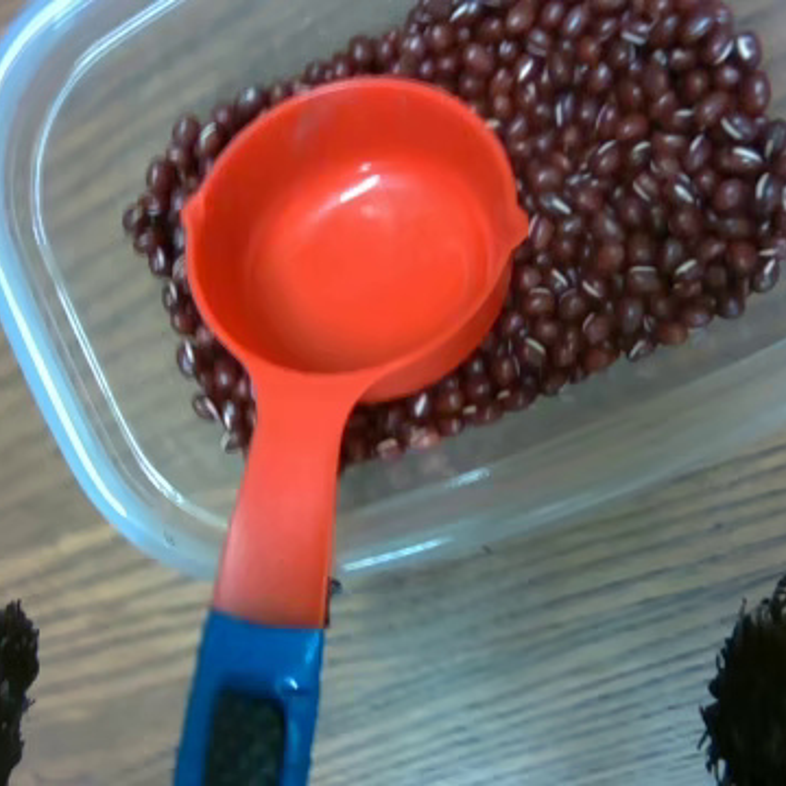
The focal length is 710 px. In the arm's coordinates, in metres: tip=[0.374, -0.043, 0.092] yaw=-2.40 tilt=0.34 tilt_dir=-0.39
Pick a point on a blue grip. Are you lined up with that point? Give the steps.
Blue grip: pixel (260, 662)
Where the gripper would land: (438, 474)
Gap right in the picture ≈ -0.021 m
Gap up in the picture ≈ -0.012 m
Picture right, in the arm's axes = (cos(yaw), sin(yaw)) = (cos(-2.40), sin(-2.40)) = (-0.737, -0.675)
Picture up, in the arm's axes = (-sin(yaw), cos(yaw)) = (0.675, -0.737)
Move = gap right × picture right + gap up × picture up = -0.021 × (-0.737, -0.675) + (-0.012) × (0.675, -0.737) = (0.007, 0.023) m
New position = tip + move = (0.374, -0.043) + (0.007, 0.023) = (0.381, -0.020) m
Length of the move = √(0.007² + 0.023²) = 0.024 m
Lined up (within 0.02 m)? 0.024 ≥ 0.02, so no
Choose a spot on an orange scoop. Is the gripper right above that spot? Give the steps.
Orange scoop: pixel (356, 225)
Where the gripper would land: (438, 474)
Gap right in the picture ≈ -0.017 m
Gap up in the picture ≈ 0.063 m
Picture right, in the arm's axes = (cos(yaw), sin(yaw)) = (cos(-2.40), sin(-2.40)) = (-0.737, -0.675)
Picture up, in the arm's axes = (-sin(yaw), cos(yaw)) = (0.675, -0.737)
Move = gap right × picture right + gap up × picture up = -0.017 × (-0.737, -0.675) + 0.063 × (0.675, -0.737) = (0.055, -0.035) m
New position = tip + move = (0.374, -0.043) + (0.055, -0.035) = (0.429, -0.078) m
Length of the move = √(0.055² + (-0.035)²) = 0.065 m
Lined up (within 0.02 m)? 0.065 ≥ 0.02, so no
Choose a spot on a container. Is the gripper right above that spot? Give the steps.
Container: pixel (105, 64)
Where the gripper would land: (438, 474)
Gap right in the picture ≈ -0.095 m
Gap up in the picture ≈ 0.111 m
Picture right, in the arm's axes = (cos(yaw), sin(yaw)) = (cos(-2.40), sin(-2.40)) = (-0.737, -0.675)
Picture up, in the arm's axes = (-sin(yaw), cos(yaw)) = (0.675, -0.737)
Move = gap right × picture right + gap up × picture up = -0.095 × (-0.737, -0.675) + 0.111 × (0.675, -0.737) = (0.145, -0.018) m
New position = tip + move = (0.374, -0.043) + (0.145, -0.018) = (0.519, -0.061) m
Length of the move = √(0.145² + (-0.018)²) = 0.146 m
Lined up (within 0.02 m)? 0.146 ≥ 0.02, so no
